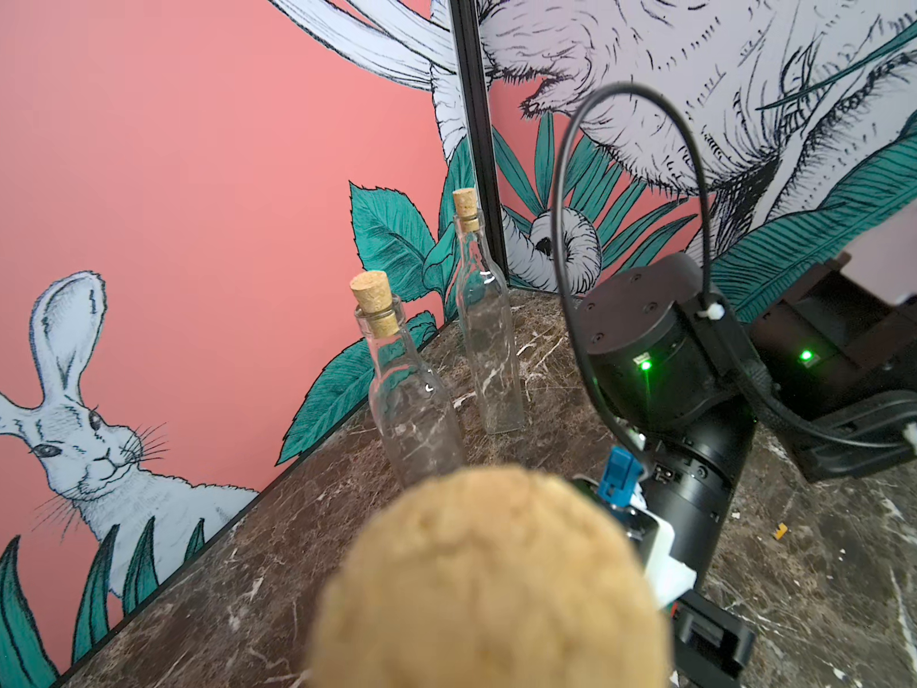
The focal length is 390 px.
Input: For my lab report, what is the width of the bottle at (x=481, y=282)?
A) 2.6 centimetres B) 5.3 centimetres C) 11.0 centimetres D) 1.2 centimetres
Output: B) 5.3 centimetres
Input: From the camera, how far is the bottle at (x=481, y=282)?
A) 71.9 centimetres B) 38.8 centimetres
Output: B) 38.8 centimetres
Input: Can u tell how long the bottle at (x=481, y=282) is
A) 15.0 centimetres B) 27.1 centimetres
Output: B) 27.1 centimetres
